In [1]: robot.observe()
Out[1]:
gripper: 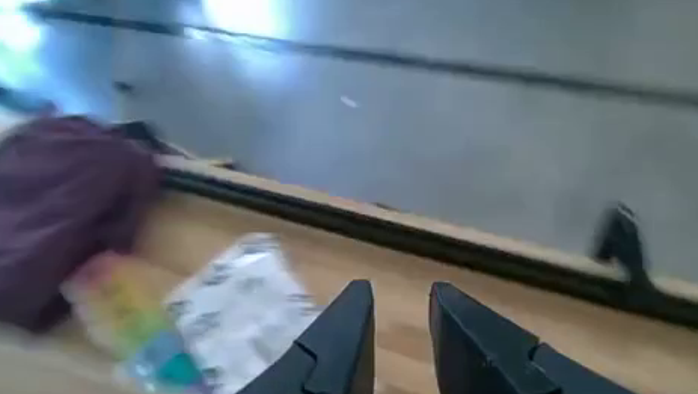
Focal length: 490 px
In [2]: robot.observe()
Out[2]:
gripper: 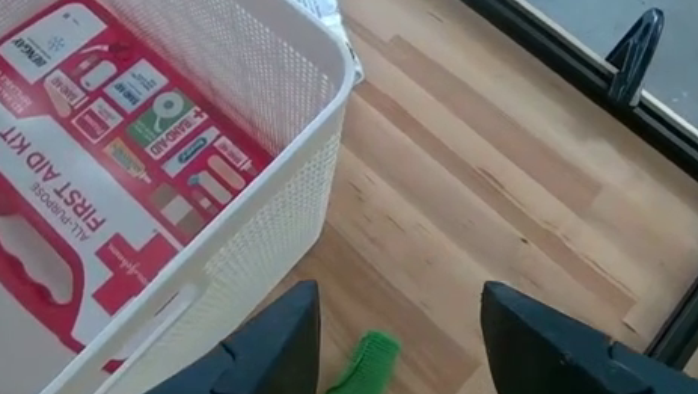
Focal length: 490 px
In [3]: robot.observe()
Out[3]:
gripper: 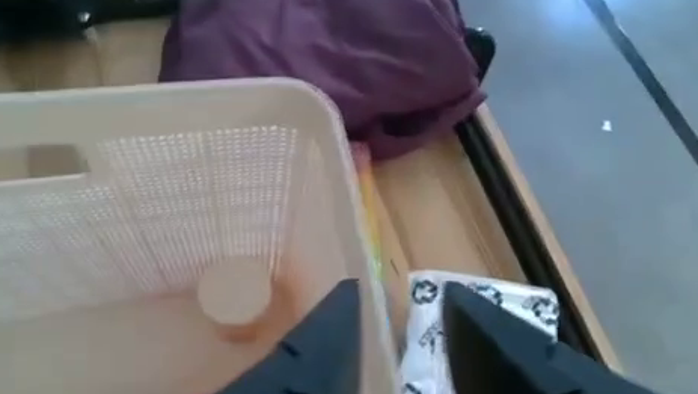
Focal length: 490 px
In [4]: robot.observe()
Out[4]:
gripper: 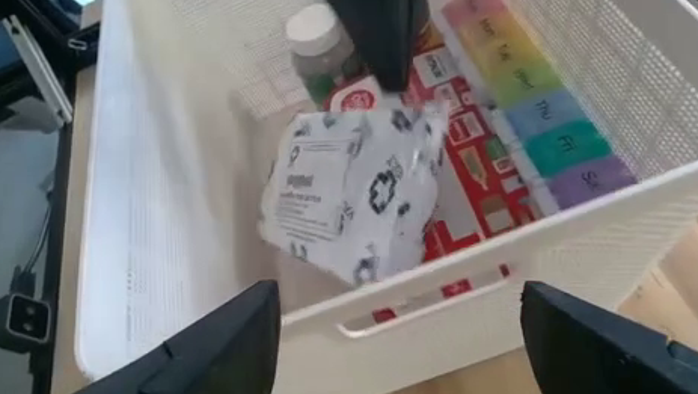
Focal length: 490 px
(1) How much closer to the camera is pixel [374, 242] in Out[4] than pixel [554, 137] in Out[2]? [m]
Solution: 0.09 m
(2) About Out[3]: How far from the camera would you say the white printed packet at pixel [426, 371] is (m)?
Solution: 0.32 m
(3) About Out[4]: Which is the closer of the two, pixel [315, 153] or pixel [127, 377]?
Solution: pixel [127, 377]
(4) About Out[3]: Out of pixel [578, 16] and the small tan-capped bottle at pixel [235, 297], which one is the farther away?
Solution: pixel [578, 16]
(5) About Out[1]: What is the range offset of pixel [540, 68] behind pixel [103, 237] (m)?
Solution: 1.33 m
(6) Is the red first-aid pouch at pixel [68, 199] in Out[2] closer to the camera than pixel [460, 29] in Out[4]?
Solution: yes
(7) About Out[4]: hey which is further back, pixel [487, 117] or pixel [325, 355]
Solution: pixel [487, 117]
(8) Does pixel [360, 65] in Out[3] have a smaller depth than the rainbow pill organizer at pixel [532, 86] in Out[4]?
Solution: no
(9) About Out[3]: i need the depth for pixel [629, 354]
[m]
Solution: 1.26 m
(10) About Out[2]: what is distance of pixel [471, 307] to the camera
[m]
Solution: 0.36 m
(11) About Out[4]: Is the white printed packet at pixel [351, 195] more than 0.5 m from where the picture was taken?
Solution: no
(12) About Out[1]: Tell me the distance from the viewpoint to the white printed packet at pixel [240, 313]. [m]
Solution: 0.41 m
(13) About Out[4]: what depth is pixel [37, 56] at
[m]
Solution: 0.69 m
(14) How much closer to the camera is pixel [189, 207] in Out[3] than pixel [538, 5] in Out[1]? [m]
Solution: 1.80 m
